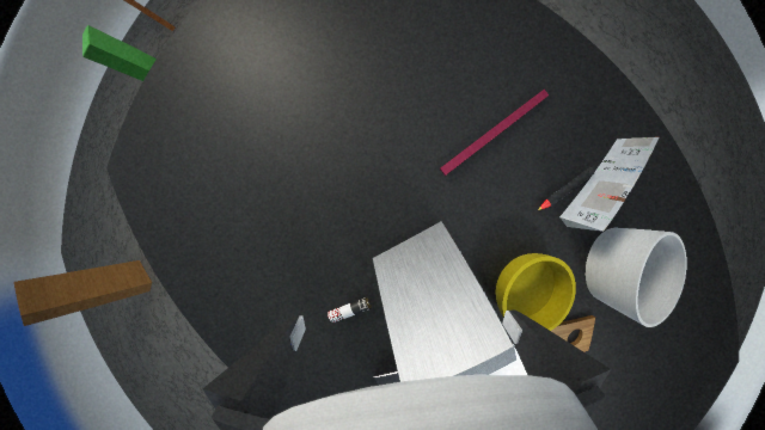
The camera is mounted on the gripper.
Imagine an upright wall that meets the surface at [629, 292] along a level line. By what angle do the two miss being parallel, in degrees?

0

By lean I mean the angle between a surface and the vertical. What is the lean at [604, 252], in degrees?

1

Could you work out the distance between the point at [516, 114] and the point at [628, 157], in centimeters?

14.9

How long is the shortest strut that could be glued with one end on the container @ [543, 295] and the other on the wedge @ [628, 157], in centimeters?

4.2

